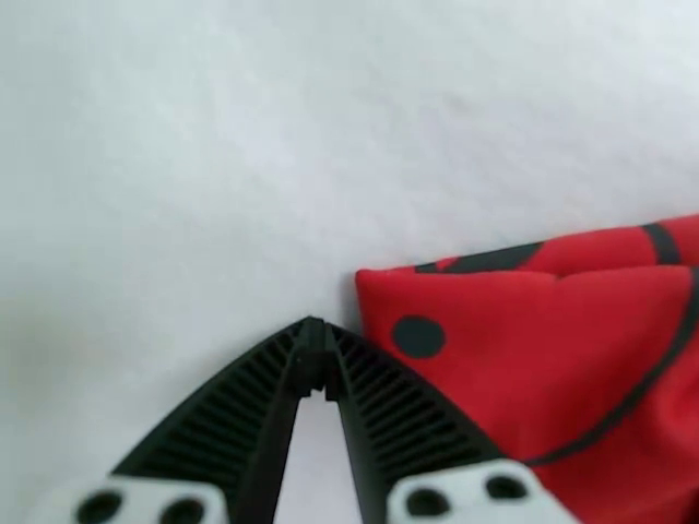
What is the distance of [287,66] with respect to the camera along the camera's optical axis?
0.336ft

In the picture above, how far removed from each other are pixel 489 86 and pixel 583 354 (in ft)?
0.201

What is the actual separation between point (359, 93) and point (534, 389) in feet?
0.253

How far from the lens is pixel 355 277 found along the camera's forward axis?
119 mm

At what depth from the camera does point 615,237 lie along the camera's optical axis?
108mm

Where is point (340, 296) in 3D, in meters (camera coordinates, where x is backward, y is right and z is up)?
(-0.121, 0.000, -0.010)

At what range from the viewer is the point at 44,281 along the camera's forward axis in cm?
11.8

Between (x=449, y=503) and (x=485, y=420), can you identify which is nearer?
(x=449, y=503)

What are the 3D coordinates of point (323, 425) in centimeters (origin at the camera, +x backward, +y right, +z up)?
(-13.0, -0.4, -4.4)

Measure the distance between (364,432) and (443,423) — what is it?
0.015 metres

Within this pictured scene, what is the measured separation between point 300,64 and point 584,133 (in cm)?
6.0

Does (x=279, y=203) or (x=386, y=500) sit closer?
(x=386, y=500)

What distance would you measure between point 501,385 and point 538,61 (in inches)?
2.80

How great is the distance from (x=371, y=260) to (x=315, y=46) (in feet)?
0.158

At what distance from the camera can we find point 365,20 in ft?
0.328

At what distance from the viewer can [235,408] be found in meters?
0.094

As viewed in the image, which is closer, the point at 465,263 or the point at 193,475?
the point at 193,475

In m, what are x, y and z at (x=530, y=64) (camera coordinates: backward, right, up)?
(-0.099, 0.038, 0.038)

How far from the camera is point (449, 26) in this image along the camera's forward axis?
98mm

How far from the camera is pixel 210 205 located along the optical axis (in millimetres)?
113

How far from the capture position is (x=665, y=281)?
0.337ft
